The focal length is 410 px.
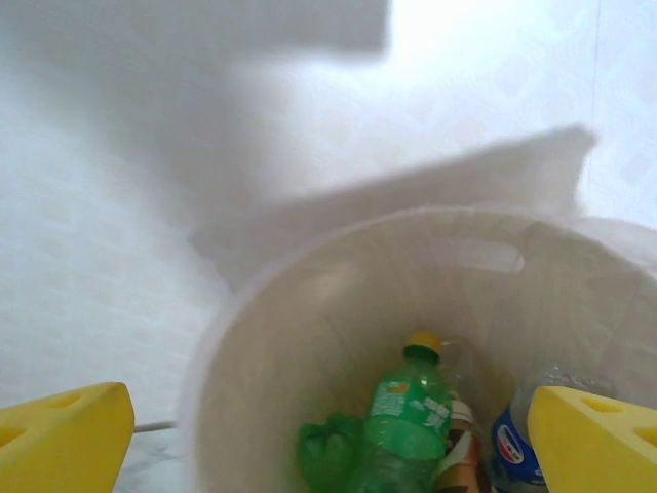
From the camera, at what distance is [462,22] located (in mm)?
256

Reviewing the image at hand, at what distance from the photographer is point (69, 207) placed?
347 mm

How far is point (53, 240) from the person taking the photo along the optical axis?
372mm

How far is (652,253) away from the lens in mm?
210

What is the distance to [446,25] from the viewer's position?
0.257 m

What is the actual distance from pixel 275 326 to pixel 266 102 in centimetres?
16.3

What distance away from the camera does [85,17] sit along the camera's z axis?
252 mm

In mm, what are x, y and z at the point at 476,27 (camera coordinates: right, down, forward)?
(96, -144, 258)

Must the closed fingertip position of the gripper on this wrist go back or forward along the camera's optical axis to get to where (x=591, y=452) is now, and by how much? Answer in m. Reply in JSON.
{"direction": "back", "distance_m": 0.020}

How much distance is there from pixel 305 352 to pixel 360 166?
0.155 meters

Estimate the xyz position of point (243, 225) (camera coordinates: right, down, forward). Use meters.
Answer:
(-0.075, -0.022, 0.360)

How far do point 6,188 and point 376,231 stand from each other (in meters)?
0.309

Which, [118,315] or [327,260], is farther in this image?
[118,315]

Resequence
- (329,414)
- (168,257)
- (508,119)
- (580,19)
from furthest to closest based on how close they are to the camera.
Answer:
(168,257), (329,414), (508,119), (580,19)

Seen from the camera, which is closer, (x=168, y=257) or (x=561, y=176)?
(x=561, y=176)

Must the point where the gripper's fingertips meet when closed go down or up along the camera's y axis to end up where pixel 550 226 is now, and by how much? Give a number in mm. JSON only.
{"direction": "up", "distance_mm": 51}

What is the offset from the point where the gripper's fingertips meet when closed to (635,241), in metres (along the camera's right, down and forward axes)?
(0.167, -0.040, 0.125)

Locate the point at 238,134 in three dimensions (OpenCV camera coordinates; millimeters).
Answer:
(-67, -87, 304)

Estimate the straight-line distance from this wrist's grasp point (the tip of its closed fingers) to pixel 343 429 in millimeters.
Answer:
255

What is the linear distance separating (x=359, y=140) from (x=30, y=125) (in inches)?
9.71

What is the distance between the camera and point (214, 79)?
10.93 inches

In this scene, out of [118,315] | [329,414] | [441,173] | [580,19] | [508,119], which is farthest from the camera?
[118,315]

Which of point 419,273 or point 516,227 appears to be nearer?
point 516,227

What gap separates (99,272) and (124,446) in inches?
14.05

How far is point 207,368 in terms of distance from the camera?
25.1 centimetres

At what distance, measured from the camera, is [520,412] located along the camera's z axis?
27.7 cm
